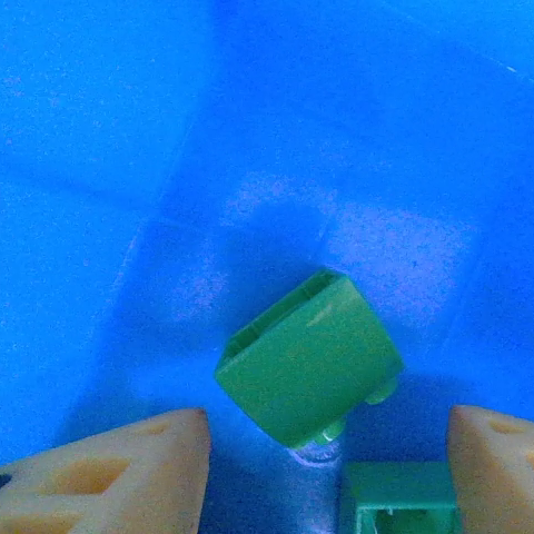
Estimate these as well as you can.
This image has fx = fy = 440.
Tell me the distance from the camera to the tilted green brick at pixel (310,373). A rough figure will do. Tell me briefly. 87 millimeters from the camera.
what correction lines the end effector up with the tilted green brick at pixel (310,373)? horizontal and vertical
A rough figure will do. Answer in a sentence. Move 3 millimeters to the left and 15 millimeters up to align with the tilted green brick at pixel (310,373).
